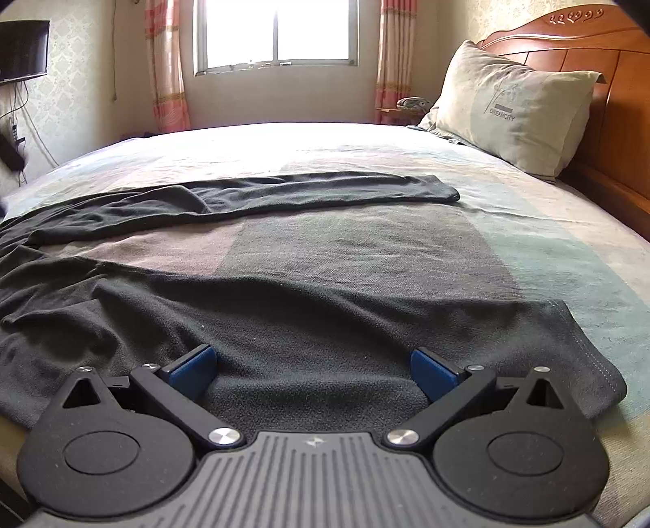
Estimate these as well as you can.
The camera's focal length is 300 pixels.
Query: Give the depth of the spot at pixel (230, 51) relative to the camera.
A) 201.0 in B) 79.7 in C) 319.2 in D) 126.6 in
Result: B)
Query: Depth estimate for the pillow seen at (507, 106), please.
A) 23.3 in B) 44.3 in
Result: A)
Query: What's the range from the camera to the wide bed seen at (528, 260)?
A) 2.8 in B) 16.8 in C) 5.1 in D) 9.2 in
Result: D)
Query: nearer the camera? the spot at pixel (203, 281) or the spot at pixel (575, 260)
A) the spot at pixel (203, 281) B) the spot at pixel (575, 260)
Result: A)
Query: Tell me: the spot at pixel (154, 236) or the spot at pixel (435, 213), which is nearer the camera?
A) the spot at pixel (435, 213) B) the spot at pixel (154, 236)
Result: B)
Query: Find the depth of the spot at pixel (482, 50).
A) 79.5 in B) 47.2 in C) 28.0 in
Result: C)
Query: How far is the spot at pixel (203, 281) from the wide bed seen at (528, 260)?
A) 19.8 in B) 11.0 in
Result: B)
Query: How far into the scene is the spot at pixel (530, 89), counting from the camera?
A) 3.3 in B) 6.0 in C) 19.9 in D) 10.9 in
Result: C)
